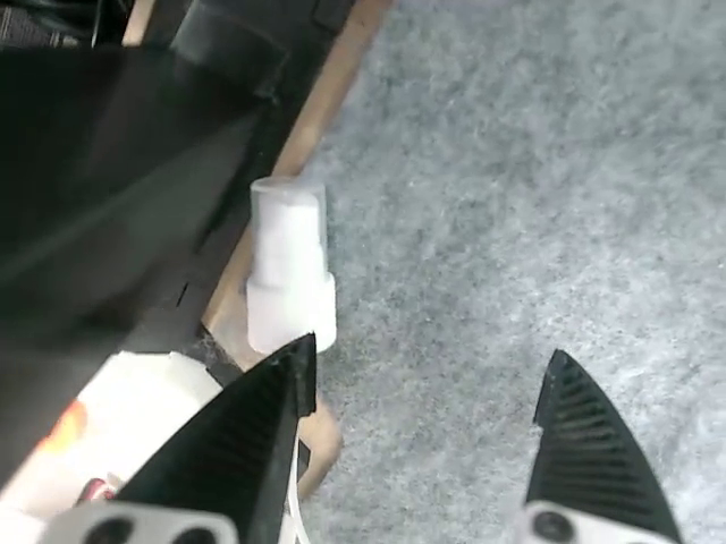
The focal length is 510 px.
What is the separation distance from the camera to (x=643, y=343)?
158 millimetres

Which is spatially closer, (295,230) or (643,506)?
(643,506)

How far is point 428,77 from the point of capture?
0.403 feet

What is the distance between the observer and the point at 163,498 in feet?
0.266

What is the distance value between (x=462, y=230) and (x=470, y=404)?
0.060 m

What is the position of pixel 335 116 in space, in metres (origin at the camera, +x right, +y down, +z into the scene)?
(-0.006, -0.038, 0.125)

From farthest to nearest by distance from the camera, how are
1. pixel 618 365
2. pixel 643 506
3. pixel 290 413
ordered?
pixel 618 365 → pixel 290 413 → pixel 643 506

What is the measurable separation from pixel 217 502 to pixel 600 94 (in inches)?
4.85

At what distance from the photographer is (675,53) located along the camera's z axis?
0.124 m

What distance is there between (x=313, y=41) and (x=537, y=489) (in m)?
0.102

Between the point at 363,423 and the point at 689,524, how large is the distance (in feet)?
0.454

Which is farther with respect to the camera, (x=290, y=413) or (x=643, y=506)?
(x=290, y=413)

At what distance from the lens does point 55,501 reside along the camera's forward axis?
138 millimetres

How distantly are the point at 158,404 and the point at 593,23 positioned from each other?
0.151 m

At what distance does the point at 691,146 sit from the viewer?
5.27 inches

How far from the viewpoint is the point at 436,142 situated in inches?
5.09

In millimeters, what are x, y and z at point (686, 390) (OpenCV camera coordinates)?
(107, 39, 167)

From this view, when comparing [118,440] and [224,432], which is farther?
[118,440]

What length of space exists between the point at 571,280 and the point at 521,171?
3.7 centimetres

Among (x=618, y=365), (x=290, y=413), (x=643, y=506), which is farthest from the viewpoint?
(x=618, y=365)

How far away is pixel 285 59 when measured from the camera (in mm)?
118

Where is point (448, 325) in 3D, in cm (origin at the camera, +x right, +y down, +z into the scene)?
(2.7, 1.7, 15.2)

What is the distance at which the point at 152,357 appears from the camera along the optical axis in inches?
5.80
